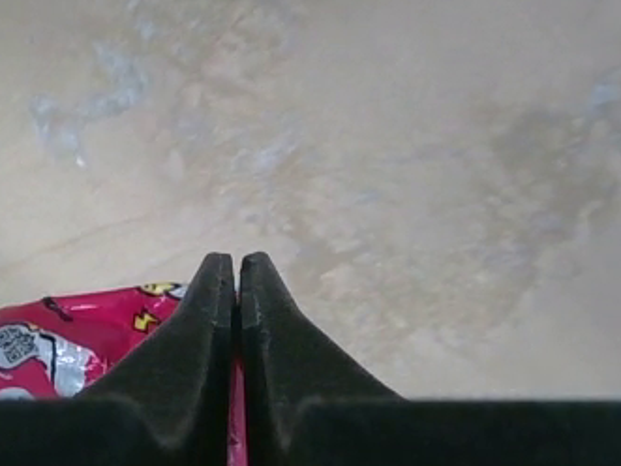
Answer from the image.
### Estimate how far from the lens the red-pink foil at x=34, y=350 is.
141 millimetres.

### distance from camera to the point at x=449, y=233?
395 millimetres.

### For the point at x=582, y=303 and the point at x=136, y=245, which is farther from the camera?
The point at x=582, y=303.

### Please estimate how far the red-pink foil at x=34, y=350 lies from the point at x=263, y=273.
49 millimetres.

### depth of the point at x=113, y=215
338 millimetres.

